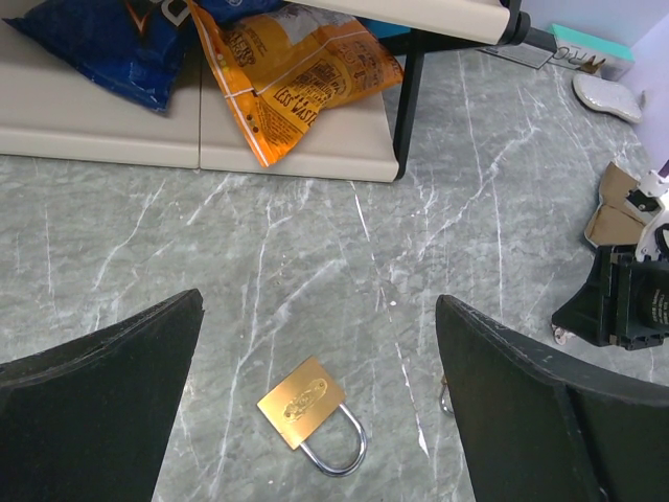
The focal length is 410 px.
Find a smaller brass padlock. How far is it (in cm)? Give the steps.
Position in the image: (300, 403)
Opposite edges: (284, 380), (358, 466)
Size in pixels = √((358 - 284)² + (466 - 380)²) = 113 px
Actual size ≈ 10.2 cm
Distance from the camera = focal length × actual size / size in pixels = 410 × 10.2 / 113 = 37.0 cm
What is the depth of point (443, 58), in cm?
66.5
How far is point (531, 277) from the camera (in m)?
0.52
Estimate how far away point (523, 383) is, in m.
0.08
